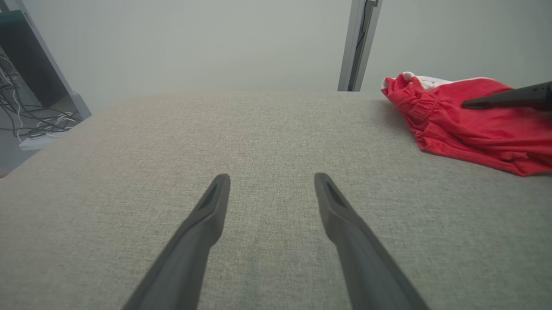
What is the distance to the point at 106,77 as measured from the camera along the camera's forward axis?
67.4 cm

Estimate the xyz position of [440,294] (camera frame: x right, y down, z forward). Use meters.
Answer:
(0.100, 0.078, 0.121)

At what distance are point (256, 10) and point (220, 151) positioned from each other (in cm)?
47.7

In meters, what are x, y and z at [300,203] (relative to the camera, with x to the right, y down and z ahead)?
(0.021, 0.031, 0.171)

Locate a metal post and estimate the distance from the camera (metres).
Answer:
(358, 43), 0.559 metres

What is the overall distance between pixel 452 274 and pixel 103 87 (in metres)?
0.962

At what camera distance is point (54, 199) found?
192mm

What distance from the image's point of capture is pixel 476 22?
0.482m

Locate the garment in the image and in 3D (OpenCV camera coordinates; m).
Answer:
(465, 125), at (0.201, -0.041, 0.214)

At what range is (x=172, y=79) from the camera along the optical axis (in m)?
0.661

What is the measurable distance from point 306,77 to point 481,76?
487 mm

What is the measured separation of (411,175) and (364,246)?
0.519 feet

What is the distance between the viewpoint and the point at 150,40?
0.588 meters

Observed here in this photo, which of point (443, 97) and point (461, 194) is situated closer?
point (461, 194)

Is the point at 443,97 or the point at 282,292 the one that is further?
the point at 443,97

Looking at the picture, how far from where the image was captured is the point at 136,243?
0.505 ft

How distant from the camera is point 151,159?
226mm

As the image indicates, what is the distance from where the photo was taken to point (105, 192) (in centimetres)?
19.4

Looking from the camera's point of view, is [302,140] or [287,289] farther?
[302,140]
